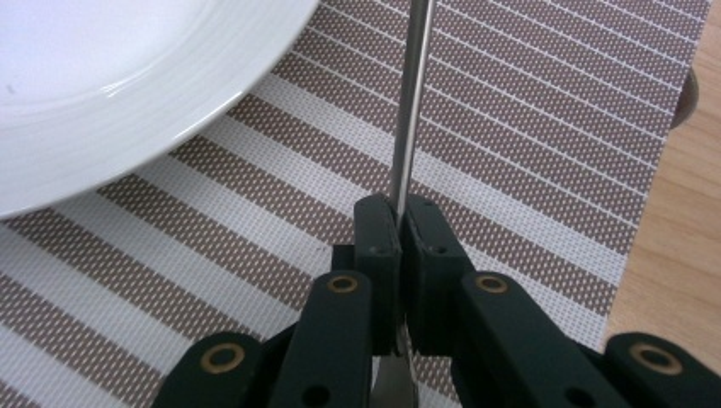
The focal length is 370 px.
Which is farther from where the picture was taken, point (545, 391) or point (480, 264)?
point (480, 264)

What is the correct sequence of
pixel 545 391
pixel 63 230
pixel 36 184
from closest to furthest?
pixel 545 391 < pixel 36 184 < pixel 63 230

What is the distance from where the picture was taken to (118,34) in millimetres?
133

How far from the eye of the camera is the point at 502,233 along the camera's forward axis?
0.415 feet

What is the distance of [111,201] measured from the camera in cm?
12.2

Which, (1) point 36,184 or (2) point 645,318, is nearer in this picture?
(1) point 36,184

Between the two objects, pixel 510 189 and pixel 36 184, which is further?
pixel 510 189

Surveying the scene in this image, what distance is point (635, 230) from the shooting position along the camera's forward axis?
0.130 metres

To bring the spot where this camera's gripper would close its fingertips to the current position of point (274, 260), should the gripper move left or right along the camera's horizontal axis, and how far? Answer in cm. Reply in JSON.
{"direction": "left", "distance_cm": 3.6}

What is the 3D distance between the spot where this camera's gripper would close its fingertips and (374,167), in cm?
2.7

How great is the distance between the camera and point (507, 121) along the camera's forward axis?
139mm

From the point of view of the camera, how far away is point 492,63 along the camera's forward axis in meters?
0.146

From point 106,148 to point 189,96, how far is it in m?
0.024

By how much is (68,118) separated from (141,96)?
2.0 cm

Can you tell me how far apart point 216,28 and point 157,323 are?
9.1 cm

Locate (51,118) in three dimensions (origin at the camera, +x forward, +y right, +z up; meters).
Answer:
(0.101, -0.085, 0.023)

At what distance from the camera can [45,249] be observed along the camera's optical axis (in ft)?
0.381

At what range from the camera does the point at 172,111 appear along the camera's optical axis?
95 mm

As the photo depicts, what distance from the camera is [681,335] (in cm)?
12.1

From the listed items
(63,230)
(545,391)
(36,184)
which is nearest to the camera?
(545,391)

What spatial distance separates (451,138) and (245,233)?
0.080 m

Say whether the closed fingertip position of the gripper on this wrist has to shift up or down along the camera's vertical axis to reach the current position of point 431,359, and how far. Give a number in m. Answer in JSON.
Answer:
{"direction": "down", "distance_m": 0.038}

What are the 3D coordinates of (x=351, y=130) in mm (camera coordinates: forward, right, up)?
(134, -3, 27)

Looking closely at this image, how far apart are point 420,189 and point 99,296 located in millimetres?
108

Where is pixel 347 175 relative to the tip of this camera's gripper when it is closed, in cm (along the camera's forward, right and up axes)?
(1.7, -1.3, 1.6)

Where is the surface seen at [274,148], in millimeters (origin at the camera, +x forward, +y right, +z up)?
(130, -30, 19)

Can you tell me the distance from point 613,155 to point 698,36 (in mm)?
73
